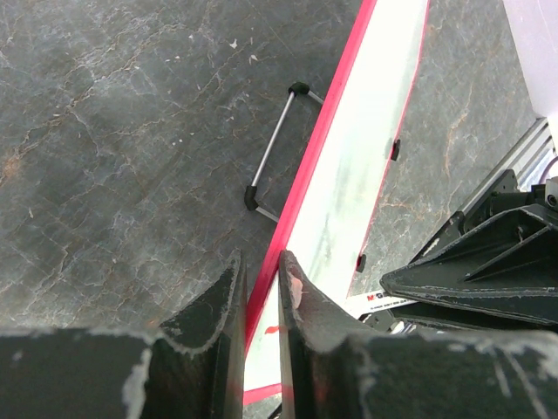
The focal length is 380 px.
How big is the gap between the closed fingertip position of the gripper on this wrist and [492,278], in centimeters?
11.1

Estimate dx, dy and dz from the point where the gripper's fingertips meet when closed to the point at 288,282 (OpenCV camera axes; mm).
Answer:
(9, 1, -42)

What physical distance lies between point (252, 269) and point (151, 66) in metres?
0.215

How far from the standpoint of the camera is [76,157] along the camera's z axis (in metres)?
0.296

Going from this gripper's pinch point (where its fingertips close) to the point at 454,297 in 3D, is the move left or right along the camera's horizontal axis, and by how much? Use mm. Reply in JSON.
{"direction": "right", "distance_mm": 87}

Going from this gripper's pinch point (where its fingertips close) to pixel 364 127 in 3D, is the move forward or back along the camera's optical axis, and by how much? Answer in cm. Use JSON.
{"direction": "forward", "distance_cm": 9.7}

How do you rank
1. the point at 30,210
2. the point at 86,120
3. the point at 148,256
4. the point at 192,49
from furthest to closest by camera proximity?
the point at 192,49 > the point at 148,256 > the point at 86,120 > the point at 30,210

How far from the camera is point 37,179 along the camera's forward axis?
280mm

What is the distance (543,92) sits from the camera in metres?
0.777

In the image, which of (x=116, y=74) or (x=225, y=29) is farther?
(x=225, y=29)

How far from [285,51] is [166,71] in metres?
0.144

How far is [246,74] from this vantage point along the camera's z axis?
38.9 centimetres

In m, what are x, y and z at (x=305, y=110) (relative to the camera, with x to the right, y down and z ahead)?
(0.030, -0.113, 0.433)

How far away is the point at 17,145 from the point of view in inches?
10.77

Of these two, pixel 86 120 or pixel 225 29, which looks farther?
pixel 225 29

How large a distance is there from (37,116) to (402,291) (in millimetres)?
286

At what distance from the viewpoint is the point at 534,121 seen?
0.779 metres

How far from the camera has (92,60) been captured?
0.305 metres

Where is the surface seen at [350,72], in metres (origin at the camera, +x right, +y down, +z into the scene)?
(0.032, -0.063, 0.174)

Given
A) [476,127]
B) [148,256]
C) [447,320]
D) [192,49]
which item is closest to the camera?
[447,320]

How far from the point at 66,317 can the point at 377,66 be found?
29.1cm

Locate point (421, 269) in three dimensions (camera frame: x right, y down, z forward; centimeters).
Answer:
(7.3, 3.1, 19.6)

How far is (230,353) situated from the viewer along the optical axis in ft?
0.257

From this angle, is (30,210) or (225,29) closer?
(30,210)

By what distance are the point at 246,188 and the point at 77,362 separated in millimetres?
355

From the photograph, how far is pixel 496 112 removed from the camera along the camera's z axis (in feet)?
2.253

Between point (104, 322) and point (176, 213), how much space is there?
4.31 inches
